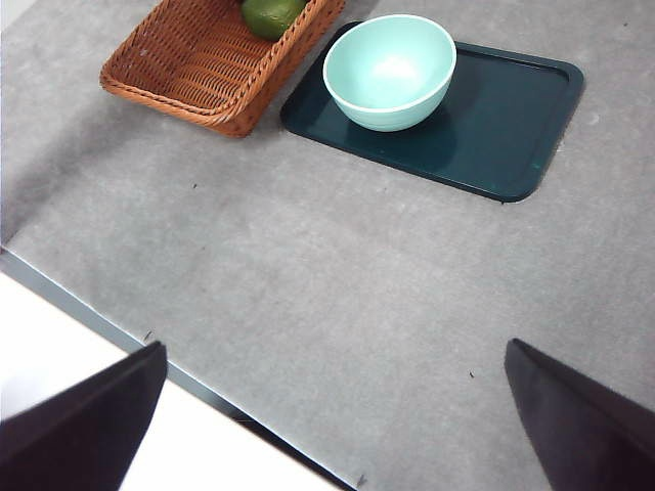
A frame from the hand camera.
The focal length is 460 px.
1. What would you say the width of the bowl is, in cm? Answer in JSON.
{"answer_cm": 11.8}
2. What distance is the grey desk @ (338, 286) from the camera at, in cm? Answer in JSON.
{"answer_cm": 39.1}
3. At what distance from the camera does the bowl appear, in cm? Answer in JSON.
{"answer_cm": 46.5}
